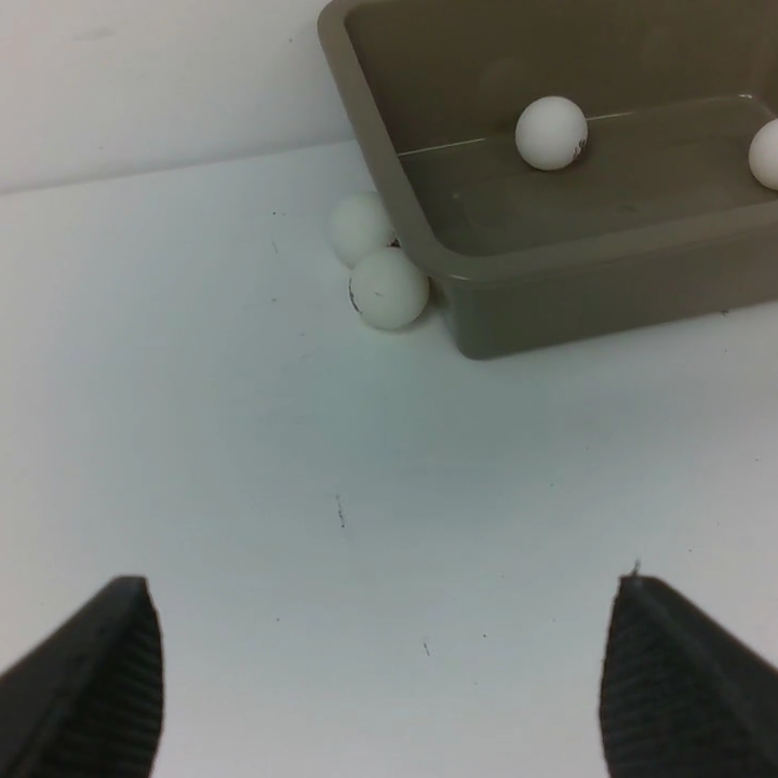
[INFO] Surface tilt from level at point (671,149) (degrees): 0
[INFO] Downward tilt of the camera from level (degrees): 50
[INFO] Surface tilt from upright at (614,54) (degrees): 2
